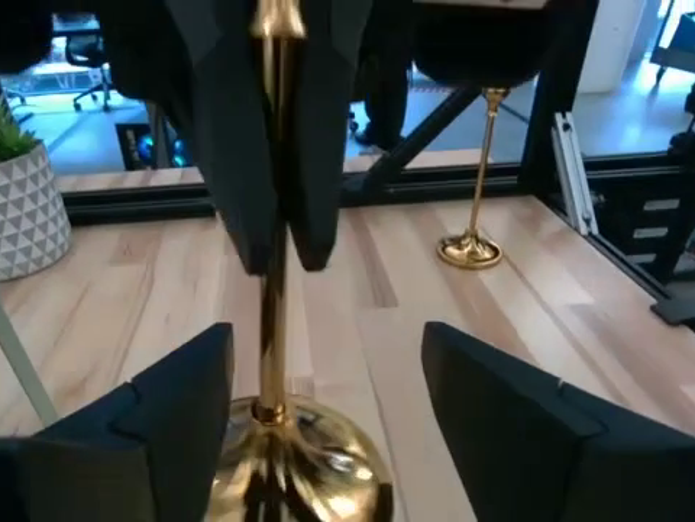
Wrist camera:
How far left or right should I steer the arm to line up with the gold holder located at x=466, y=251 in millimetres? Return JSON. Use signs: + is left.
=> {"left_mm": -180}
How far past the fingertips, in the pointing direction, is the gold holder located at x=466, y=251 in millimetres? Return JSON.
=> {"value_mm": 380}
